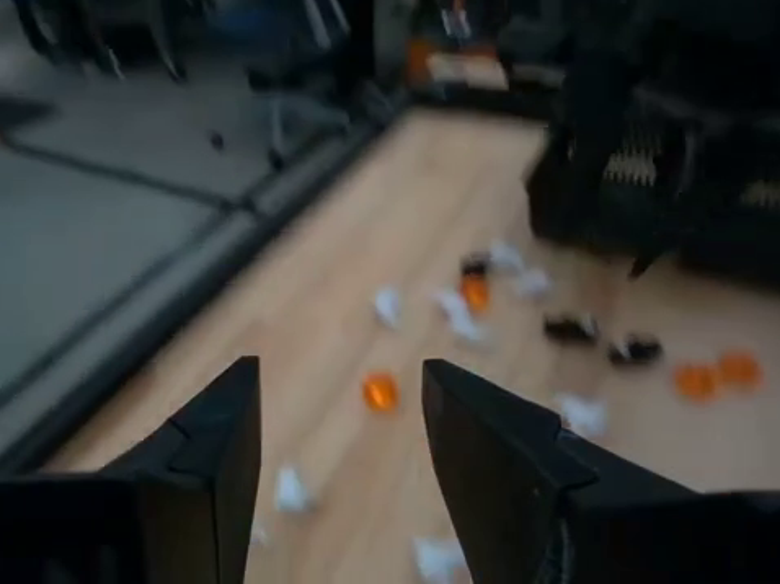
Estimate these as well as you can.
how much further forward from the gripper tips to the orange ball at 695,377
0.194m
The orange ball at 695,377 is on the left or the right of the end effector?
right
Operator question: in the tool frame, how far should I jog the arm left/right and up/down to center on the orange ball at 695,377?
right: 0.226m; down: 0.105m
